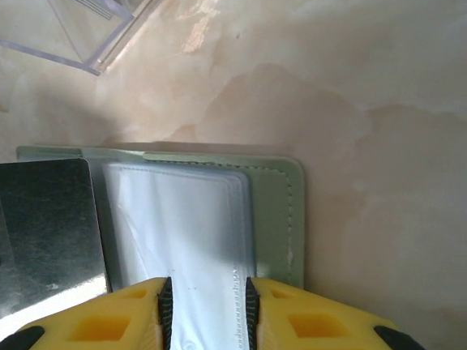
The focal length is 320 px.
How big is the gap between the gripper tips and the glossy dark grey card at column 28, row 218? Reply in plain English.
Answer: The glossy dark grey card at column 28, row 218 sits 3.0 inches from the gripper's fingertips.
